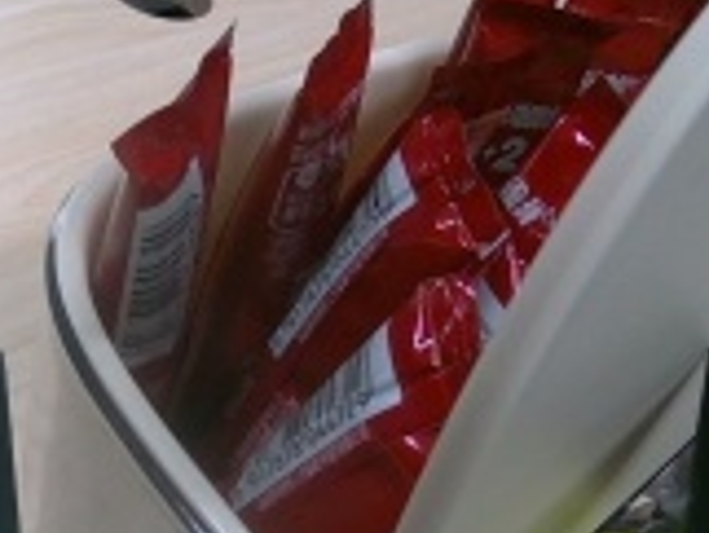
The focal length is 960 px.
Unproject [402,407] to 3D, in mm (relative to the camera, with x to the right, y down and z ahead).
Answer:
(5, 16, 106)

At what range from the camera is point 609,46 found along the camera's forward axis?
177 mm

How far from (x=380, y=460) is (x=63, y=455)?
4.8 centimetres

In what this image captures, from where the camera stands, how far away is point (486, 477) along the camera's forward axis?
0.066 metres

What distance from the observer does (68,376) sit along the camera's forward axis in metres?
0.111

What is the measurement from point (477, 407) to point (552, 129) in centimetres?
11.3

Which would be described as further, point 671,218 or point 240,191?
point 240,191

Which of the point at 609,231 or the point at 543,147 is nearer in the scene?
the point at 609,231

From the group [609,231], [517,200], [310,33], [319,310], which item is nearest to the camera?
[609,231]

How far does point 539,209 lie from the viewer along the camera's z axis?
0.157 m

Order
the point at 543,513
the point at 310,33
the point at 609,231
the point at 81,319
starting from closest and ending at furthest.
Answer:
the point at 609,231 < the point at 543,513 < the point at 81,319 < the point at 310,33

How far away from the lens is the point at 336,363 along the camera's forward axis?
13.3 centimetres

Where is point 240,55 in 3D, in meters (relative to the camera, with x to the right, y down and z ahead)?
(-0.051, -0.091, 0.420)

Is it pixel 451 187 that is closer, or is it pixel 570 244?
pixel 570 244

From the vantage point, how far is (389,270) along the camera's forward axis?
0.412 ft

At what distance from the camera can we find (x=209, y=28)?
426mm

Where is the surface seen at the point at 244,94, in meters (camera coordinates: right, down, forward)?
(-0.016, -0.024, 0.137)

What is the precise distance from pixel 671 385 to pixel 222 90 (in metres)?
0.061

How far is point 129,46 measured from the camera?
39.6cm

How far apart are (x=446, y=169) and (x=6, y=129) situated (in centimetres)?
25.0

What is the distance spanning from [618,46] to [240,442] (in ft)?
0.320

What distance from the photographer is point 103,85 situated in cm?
37.1

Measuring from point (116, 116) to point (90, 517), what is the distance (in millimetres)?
259
